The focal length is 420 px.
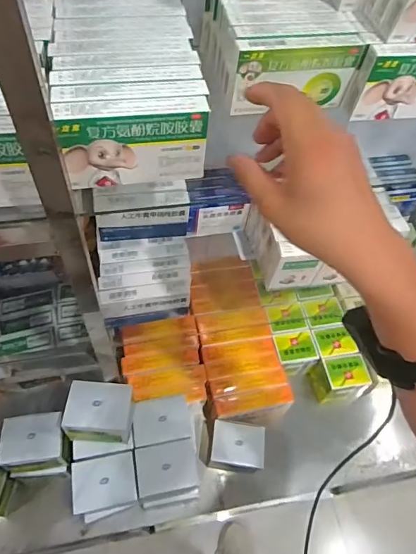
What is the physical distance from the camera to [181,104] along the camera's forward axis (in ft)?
1.110

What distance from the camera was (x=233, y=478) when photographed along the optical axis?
2.687ft

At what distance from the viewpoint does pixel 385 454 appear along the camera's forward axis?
0.848m

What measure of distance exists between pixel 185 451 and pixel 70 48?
605 millimetres

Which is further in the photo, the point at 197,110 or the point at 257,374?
the point at 257,374

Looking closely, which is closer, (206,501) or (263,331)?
(206,501)

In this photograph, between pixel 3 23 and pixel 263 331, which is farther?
pixel 263 331

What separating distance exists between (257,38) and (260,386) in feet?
2.026

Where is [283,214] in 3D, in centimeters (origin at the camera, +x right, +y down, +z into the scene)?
(5.7, -4.8, 31.9)

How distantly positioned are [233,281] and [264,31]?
603 mm

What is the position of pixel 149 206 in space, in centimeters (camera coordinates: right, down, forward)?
(-8.1, -9.7, 56.8)

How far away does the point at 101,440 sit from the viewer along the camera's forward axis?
66.7 centimetres

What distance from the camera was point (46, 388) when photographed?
34.42 inches

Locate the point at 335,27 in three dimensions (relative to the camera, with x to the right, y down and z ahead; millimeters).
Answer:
(131, -257, 422)

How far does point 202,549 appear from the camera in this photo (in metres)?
1.444

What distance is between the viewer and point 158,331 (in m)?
0.858

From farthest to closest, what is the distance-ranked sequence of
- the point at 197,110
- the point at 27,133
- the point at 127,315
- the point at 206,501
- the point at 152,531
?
the point at 152,531, the point at 206,501, the point at 127,315, the point at 197,110, the point at 27,133

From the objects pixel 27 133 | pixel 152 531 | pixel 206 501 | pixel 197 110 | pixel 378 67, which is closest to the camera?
pixel 27 133

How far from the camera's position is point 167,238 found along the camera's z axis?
63.0cm

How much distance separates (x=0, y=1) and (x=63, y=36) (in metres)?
0.207

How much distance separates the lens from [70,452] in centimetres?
69.8

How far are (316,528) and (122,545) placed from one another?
686 millimetres

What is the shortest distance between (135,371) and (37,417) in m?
0.192
